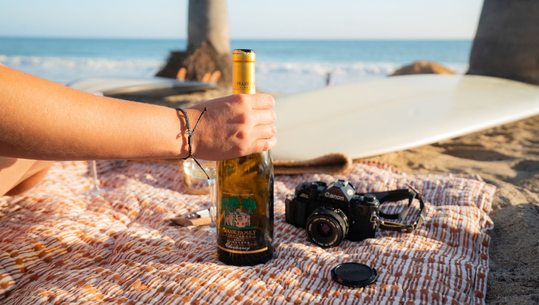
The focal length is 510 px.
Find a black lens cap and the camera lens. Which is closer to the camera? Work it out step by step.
Black lens cap: at (354, 274), depth ≈ 66.6 cm
Camera lens: at (326, 226), depth ≈ 75.2 cm
Depths: 66.6 < 75.2
Closer: black lens cap
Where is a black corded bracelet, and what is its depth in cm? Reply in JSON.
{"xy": [190, 136], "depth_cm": 58.2}
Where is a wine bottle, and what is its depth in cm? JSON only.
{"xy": [245, 189], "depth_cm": 69.0}
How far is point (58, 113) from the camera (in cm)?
51.6
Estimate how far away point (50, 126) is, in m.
0.514
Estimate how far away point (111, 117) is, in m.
0.545
